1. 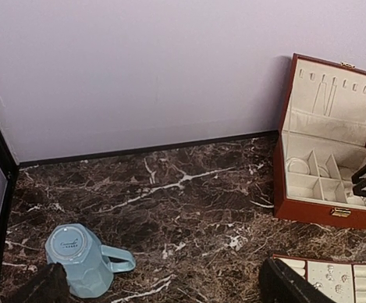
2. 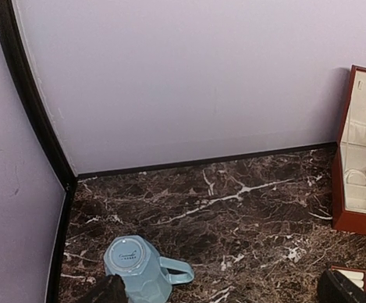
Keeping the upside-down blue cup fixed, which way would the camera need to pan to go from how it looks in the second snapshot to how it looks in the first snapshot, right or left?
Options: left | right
right
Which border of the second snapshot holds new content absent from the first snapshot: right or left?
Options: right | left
left
